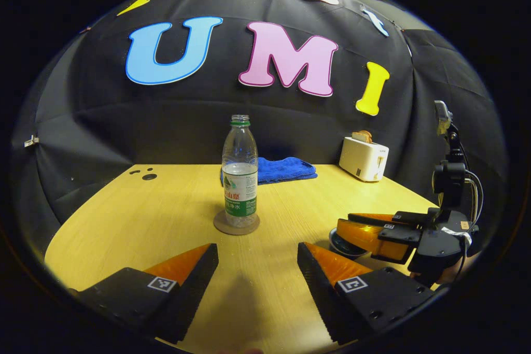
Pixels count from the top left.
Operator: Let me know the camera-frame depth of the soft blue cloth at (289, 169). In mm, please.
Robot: 613 millimetres
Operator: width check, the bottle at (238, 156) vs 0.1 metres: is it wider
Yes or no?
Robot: no
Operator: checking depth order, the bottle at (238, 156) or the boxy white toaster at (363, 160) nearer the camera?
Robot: the bottle
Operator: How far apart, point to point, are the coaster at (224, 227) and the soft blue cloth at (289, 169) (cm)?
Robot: 37.6 centimetres
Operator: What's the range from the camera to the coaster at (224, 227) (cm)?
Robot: 32.2 centimetres
